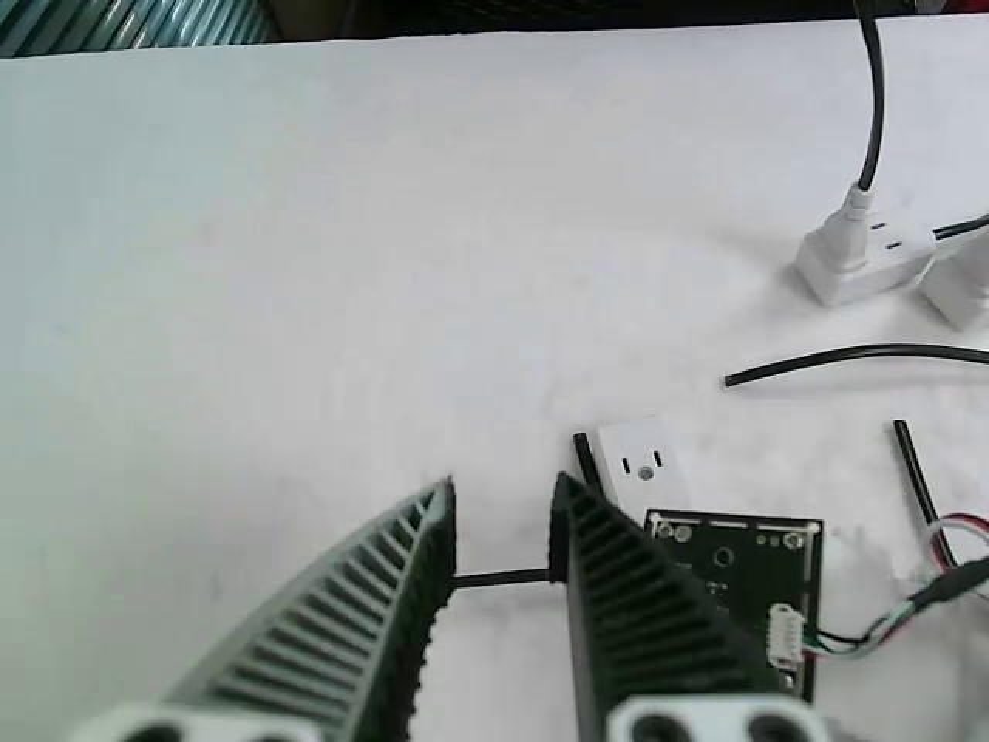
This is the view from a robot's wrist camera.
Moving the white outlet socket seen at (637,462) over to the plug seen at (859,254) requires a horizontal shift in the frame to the right.
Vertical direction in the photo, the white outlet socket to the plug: up.
